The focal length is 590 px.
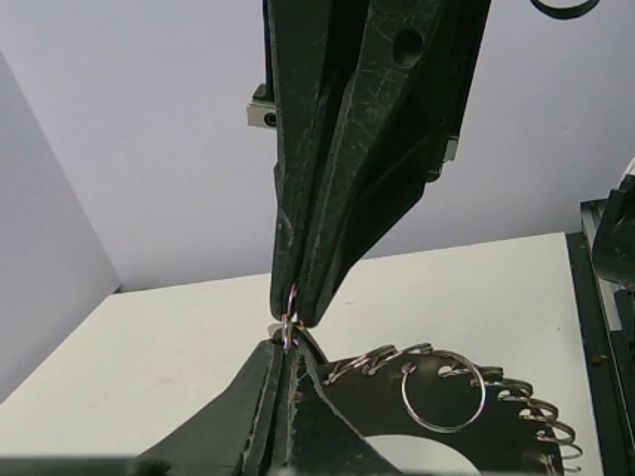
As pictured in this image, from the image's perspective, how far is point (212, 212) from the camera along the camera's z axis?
35.04 inches

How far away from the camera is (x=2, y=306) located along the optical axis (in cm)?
77.6

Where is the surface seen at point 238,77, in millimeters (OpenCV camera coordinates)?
(-105, -209, 786)

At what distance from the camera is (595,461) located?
40.6cm

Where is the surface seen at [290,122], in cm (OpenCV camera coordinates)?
(-0.8, -3.2, 16.7)

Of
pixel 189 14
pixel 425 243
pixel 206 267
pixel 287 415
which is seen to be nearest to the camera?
pixel 287 415

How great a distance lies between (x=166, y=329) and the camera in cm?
78.4

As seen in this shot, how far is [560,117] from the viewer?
2.304ft

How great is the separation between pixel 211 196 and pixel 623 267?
1.967 feet

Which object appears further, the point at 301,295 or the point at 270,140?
the point at 270,140

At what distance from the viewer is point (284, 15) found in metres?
0.166

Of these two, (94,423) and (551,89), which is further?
(551,89)

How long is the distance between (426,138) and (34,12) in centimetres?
79.4

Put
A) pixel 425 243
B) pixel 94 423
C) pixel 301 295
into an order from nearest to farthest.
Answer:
pixel 301 295, pixel 94 423, pixel 425 243

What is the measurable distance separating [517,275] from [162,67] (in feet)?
1.739

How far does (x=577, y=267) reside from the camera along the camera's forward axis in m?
0.632

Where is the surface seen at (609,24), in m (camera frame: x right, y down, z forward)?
(0.311, -0.227, 0.647)

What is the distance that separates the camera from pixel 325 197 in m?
0.164

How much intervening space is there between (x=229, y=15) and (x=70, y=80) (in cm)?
26.9

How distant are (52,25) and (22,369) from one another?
0.478m

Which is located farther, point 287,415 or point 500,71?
point 500,71

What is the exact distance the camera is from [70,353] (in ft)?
2.638

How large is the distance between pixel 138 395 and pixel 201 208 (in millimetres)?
327
